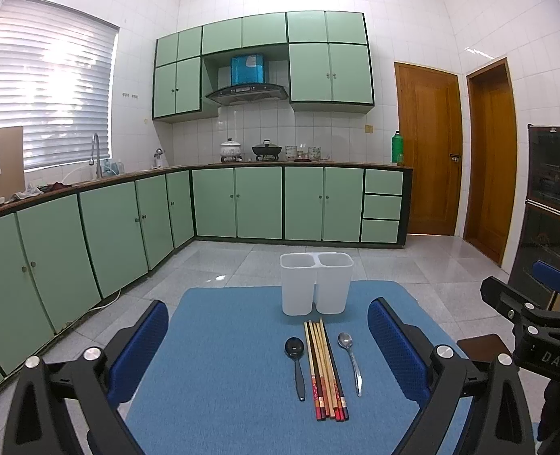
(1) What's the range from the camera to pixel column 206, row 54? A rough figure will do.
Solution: 79 inches
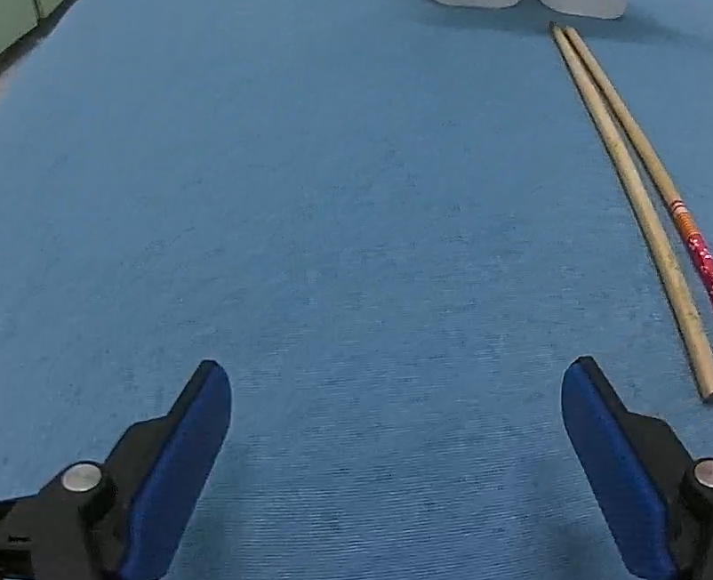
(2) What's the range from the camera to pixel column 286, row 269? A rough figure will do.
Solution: 7 inches
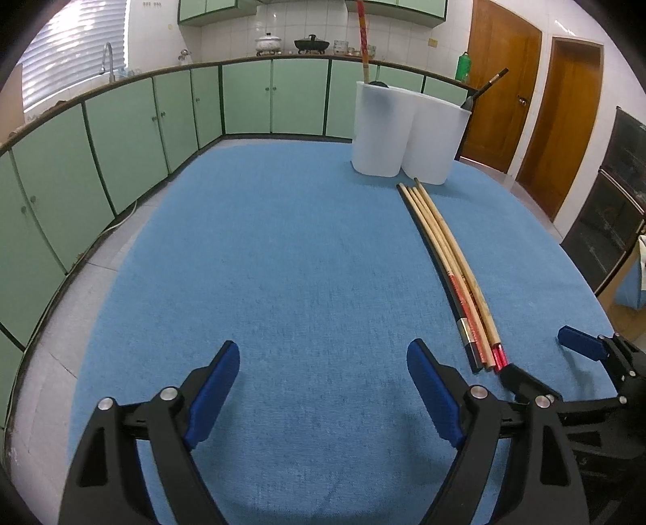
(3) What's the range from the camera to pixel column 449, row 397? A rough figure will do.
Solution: 3 inches
